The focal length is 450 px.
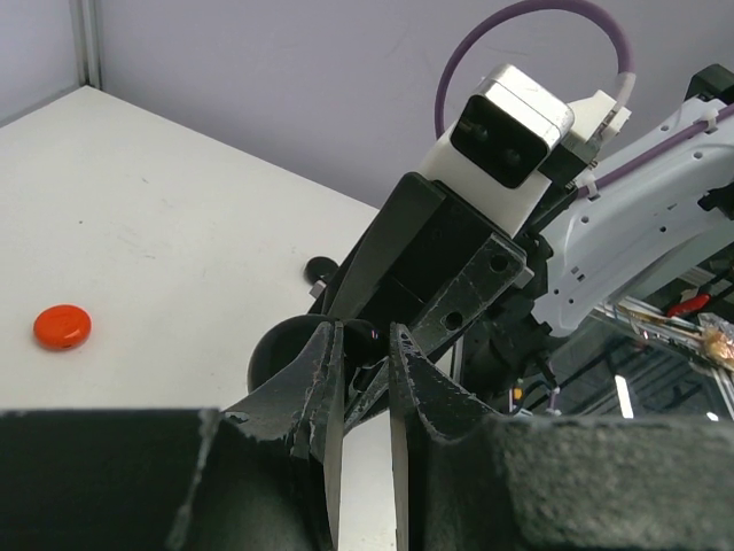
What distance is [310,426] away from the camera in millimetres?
77

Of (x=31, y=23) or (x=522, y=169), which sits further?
(x=31, y=23)

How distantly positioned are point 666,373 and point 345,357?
2.949 ft

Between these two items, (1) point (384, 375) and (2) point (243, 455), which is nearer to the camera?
(2) point (243, 455)

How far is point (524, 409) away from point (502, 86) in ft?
1.693

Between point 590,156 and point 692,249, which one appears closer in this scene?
point 590,156

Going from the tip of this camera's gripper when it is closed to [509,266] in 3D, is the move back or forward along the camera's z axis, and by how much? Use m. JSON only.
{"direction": "forward", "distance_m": 0.052}

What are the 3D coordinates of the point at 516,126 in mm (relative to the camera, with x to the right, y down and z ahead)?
(62, -64, 186)

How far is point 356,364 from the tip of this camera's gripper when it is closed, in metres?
0.010

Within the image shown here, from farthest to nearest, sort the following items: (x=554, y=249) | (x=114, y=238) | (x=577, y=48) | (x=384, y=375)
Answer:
(x=577, y=48) > (x=114, y=238) > (x=554, y=249) > (x=384, y=375)

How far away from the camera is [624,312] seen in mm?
839

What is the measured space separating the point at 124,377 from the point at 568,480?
501 millimetres

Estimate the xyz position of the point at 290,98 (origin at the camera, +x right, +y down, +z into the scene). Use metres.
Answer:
(-0.126, -0.298, 0.735)

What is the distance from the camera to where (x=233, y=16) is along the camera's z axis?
671 mm

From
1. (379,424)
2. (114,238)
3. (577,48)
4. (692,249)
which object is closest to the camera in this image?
(379,424)

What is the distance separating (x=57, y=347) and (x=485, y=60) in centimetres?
64.0

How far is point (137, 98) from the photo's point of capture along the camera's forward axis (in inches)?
31.18

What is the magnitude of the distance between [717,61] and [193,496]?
2.545 feet

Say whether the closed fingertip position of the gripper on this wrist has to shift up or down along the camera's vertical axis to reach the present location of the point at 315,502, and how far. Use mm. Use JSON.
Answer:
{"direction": "down", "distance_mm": 23}

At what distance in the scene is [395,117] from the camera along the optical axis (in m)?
0.721

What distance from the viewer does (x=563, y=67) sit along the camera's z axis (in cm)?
62.2

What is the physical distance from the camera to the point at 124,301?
506 millimetres

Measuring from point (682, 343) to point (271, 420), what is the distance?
0.974 meters

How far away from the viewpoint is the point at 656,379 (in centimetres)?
83.3

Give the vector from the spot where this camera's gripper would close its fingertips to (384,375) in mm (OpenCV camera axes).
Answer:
(7, 22, 41)

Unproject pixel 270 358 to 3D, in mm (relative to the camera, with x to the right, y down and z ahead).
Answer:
(-33, 27, 154)

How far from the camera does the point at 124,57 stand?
749mm
